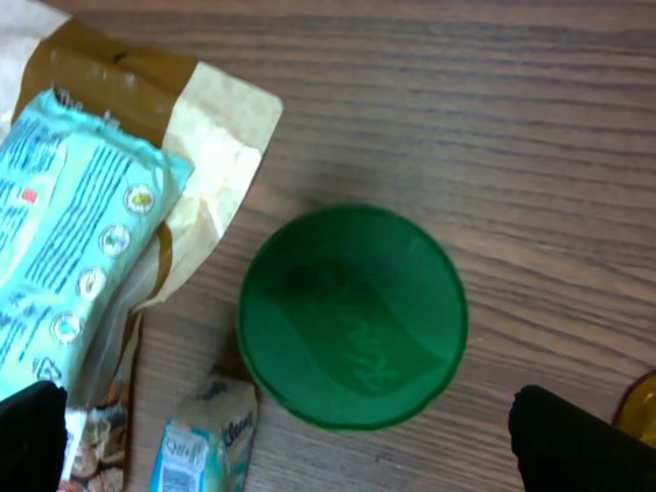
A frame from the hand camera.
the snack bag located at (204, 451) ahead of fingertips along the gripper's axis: 4.4 cm.
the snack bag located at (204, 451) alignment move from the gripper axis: Left: 3.5 cm, down: 6.6 cm.
